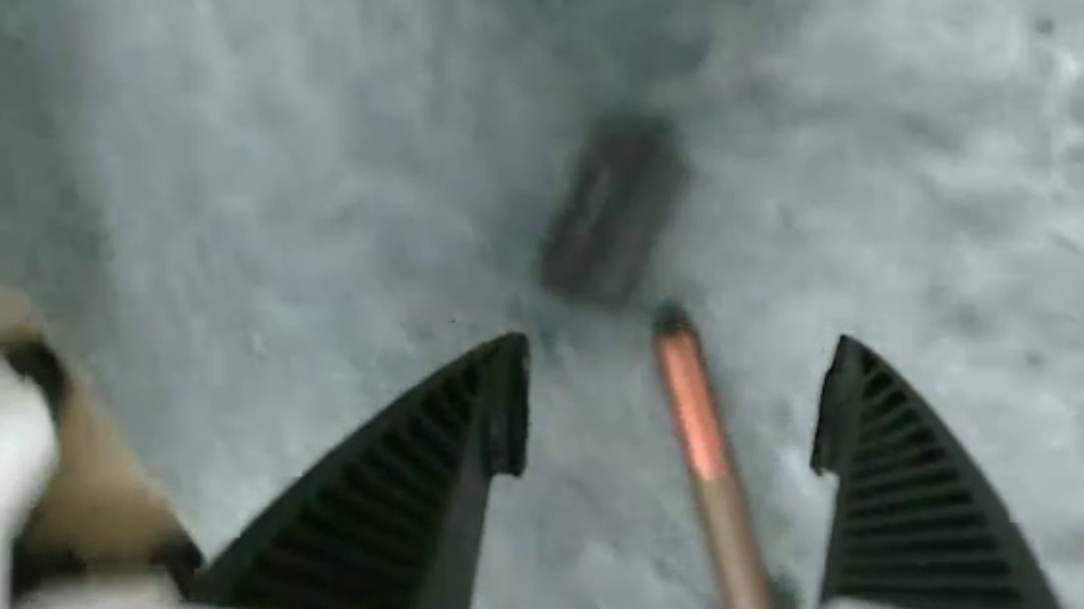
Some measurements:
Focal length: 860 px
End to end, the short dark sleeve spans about 0.04 metres.
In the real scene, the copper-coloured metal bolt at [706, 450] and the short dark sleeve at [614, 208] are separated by 0.05 metres, point to point.
